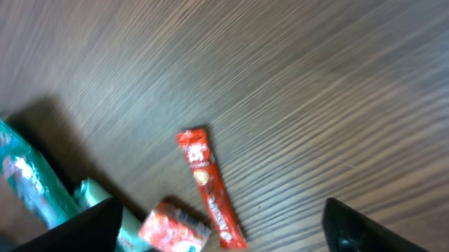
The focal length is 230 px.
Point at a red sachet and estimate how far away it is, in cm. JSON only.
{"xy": [191, 138], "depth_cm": 23.0}
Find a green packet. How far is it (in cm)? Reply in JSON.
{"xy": [27, 171], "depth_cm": 26.0}
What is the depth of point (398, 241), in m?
0.060
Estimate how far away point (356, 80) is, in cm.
18.2
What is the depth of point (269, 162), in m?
0.226
